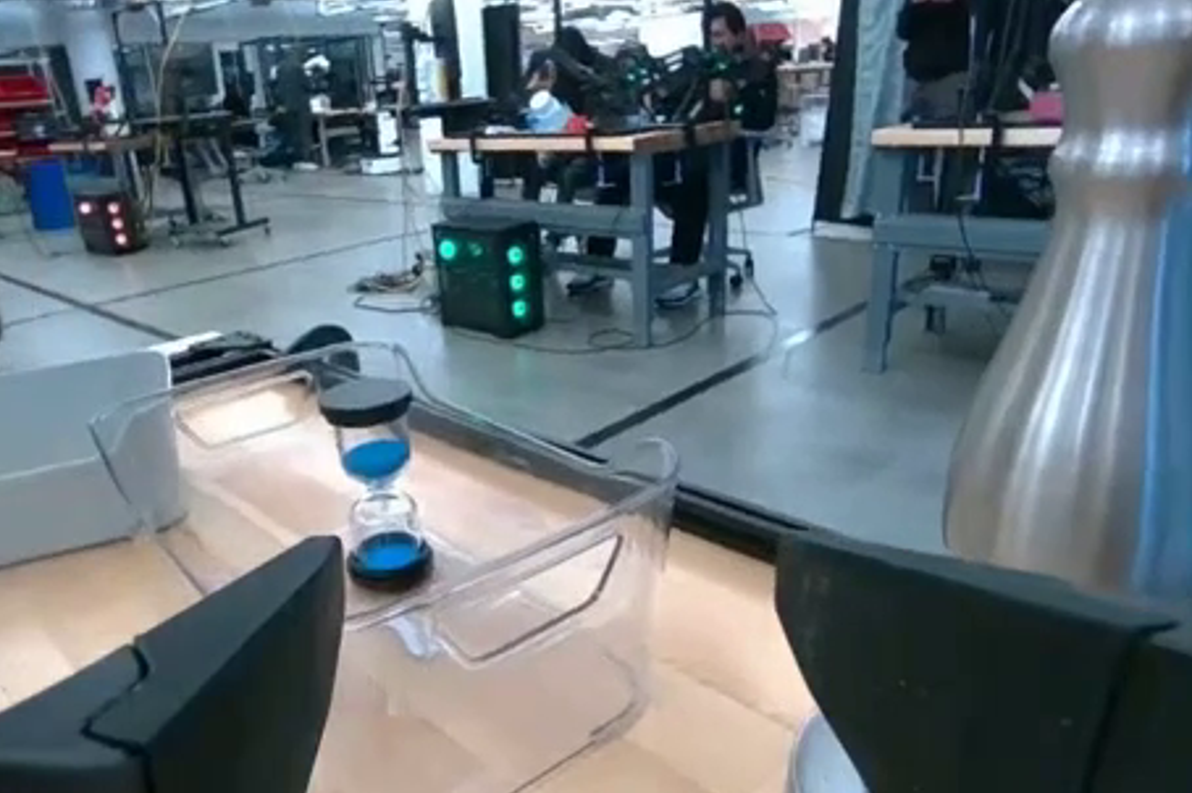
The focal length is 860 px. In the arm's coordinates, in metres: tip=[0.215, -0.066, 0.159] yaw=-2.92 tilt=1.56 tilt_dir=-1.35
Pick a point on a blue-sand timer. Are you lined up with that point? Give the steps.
Blue-sand timer: pixel (363, 405)
Going straight down, the gripper lands: below the image
Gap right in the image ~ -0.077 m
Gap up in the image ~ 0.286 m
Image right, in the arm's axes = (cos(yaw), sin(yaw)) = (cos(-2.92), sin(-2.92)) = (-0.976, -0.220)
Image up, in the arm's axes = (-sin(yaw), cos(yaw)) = (0.220, -0.976)
Move = gap right * image right + gap up * image up = -0.077 * (-0.976, -0.220) + 0.286 * (0.220, -0.976) = (0.138, -0.262) m
Target = tip + move = (0.215, -0.066) + (0.138, -0.262) = (0.353, -0.328) m
Length of the move = sqrt(0.138**2 + (-0.262)**2) = 0.296 m
Lined up (within 0.02 m)? 0.296 >= 0.02, so no
